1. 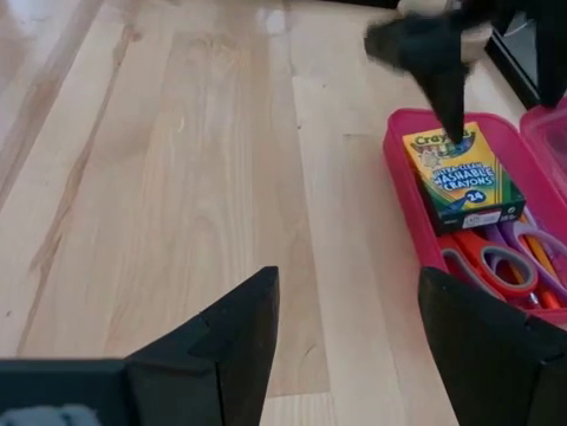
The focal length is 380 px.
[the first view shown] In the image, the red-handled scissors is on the right.
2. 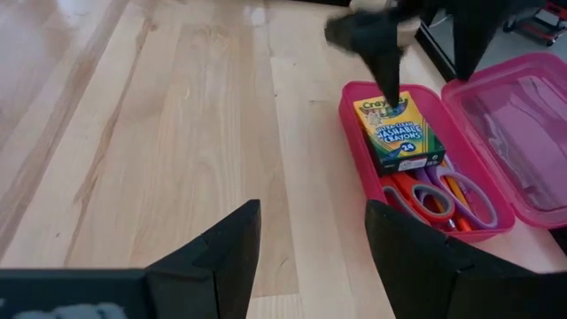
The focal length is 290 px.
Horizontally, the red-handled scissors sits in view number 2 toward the right.
